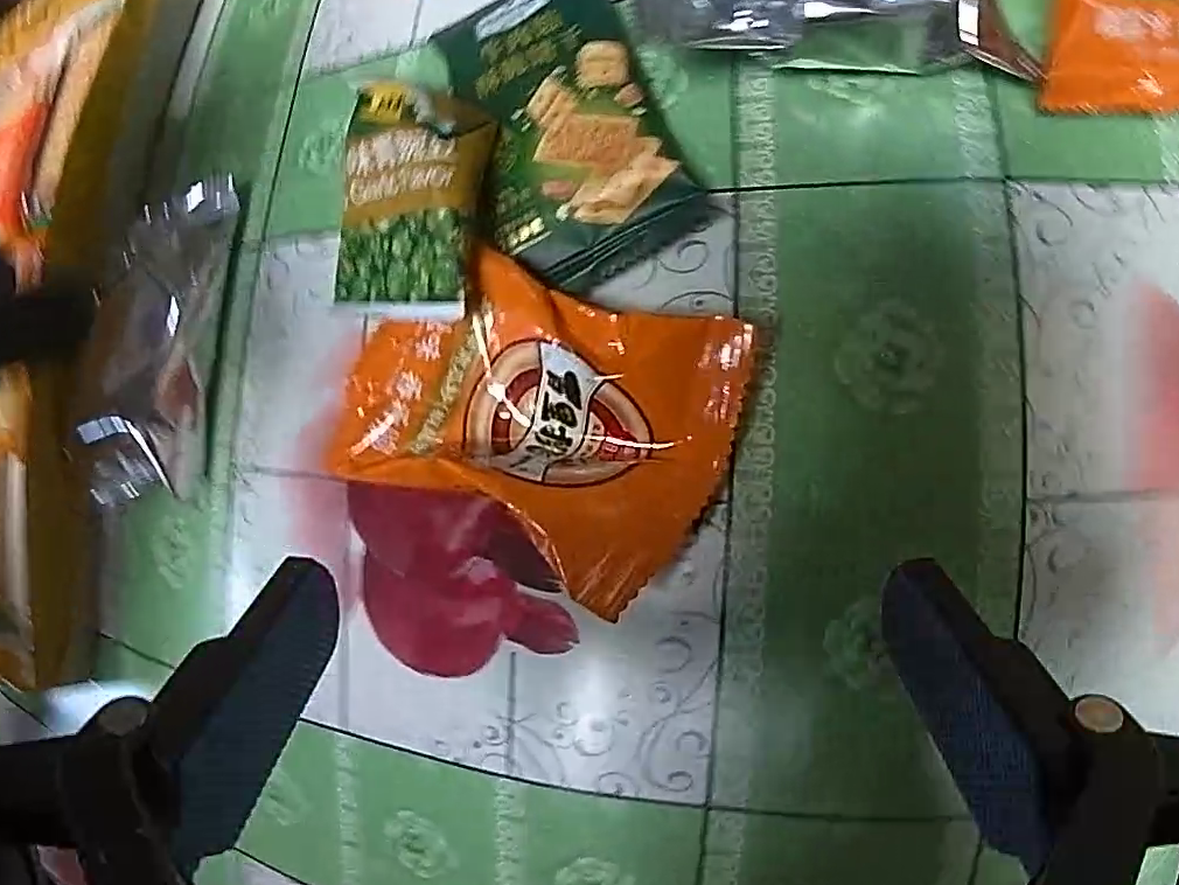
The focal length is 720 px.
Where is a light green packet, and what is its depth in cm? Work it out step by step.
Location: (409, 206)
Edges: (386, 302), (429, 92)
Apparent span = sqrt((429 - 386)^2 + (302 - 92)^2) = 214 px
Actual span ≈ 4.9 cm
Distance from the camera = focal length * actual span / apparent span = 720 * 4.9 / 214 = 16.5 cm
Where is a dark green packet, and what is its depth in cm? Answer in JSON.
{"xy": [584, 124], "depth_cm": 15.7}
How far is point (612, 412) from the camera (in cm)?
14.1
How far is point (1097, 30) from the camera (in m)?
0.111
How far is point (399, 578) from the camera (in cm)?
16.3
